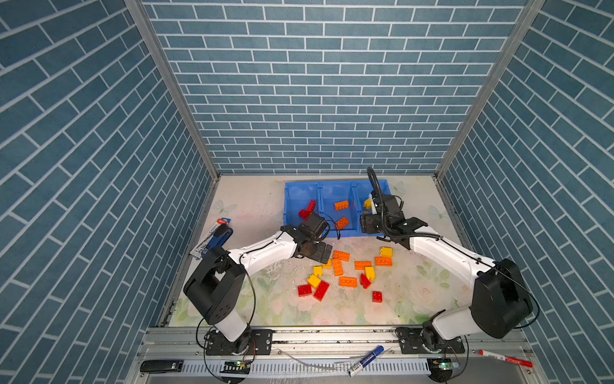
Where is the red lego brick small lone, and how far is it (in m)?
(376, 297), 0.836 m
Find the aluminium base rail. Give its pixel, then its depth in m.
(302, 355), 0.741 m
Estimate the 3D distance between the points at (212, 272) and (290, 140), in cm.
74.7
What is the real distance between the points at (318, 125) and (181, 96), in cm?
56.3
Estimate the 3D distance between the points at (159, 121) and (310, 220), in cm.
65.7
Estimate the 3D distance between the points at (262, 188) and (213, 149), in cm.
30.1
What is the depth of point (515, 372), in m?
0.73
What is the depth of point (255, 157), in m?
1.20
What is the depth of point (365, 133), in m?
1.09
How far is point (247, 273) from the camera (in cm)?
49.1
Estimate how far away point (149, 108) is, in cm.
80.5
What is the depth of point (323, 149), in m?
1.16
